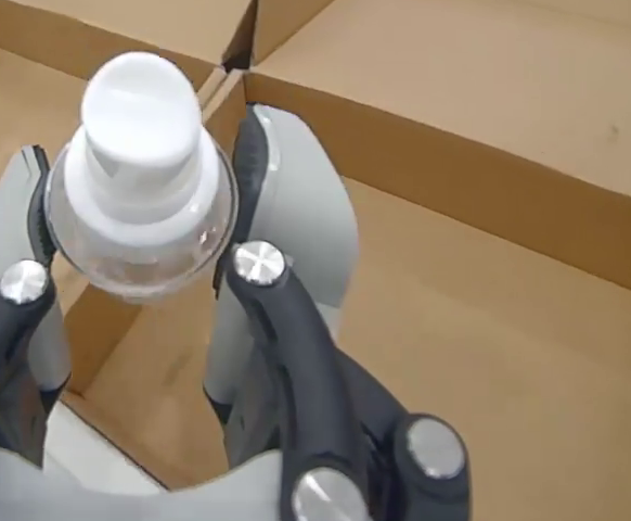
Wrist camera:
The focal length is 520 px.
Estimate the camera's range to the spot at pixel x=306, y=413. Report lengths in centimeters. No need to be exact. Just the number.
8
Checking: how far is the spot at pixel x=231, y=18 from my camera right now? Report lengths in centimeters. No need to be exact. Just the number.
37
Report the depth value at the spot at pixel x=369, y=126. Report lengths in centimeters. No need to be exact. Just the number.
30
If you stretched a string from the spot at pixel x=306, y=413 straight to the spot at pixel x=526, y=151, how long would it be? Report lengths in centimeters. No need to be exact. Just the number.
25
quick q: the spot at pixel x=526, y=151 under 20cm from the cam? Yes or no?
no
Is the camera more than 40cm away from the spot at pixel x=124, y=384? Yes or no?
no
